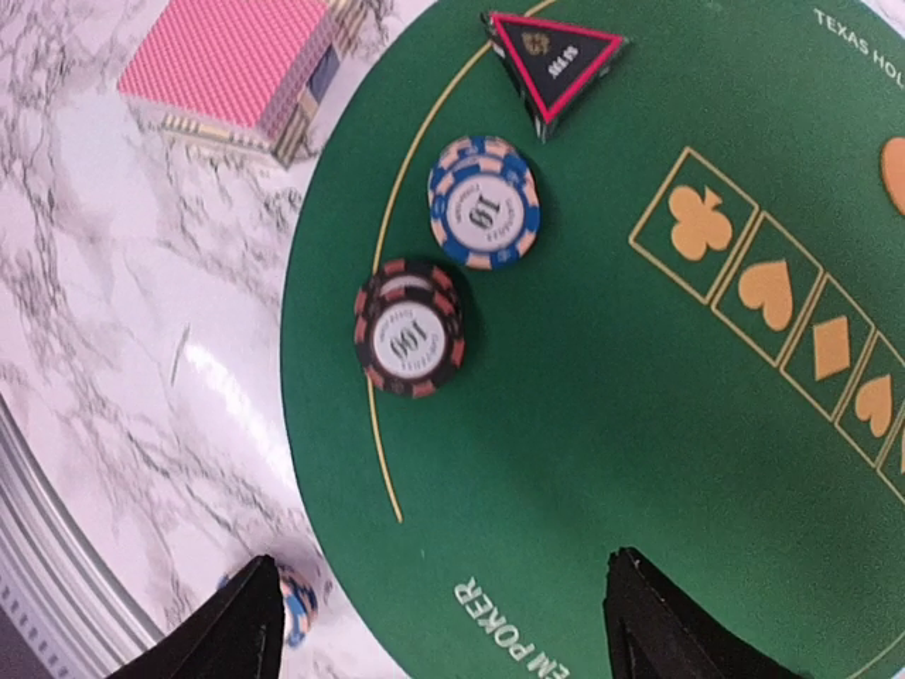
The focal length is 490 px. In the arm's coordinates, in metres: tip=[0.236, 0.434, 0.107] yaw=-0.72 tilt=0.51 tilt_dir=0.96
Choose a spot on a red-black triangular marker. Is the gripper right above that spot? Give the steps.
Red-black triangular marker: pixel (555, 57)
Where the gripper would land: (457, 481)
Gap right in the picture ≈ 0.044 m
Gap up in the picture ≈ 0.174 m
Picture right, in the arm's axes = (cos(yaw), sin(yaw)) = (cos(-0.72), sin(-0.72)) = (0.752, -0.659)
Picture up, in the arm's axes = (-sin(yaw), cos(yaw)) = (0.659, 0.752)
Move = gap right * picture right + gap up * picture up = 0.044 * (0.752, -0.659) + 0.174 * (0.659, 0.752) = (0.148, 0.102) m
Target = tip + move = (0.236, 0.434) + (0.148, 0.102) = (0.384, 0.536) m
Distance to move = sqrt(0.148^2 + 0.102^2) = 0.180 m
Lined up (within 0.02 m)? 0.180 >= 0.02, so no
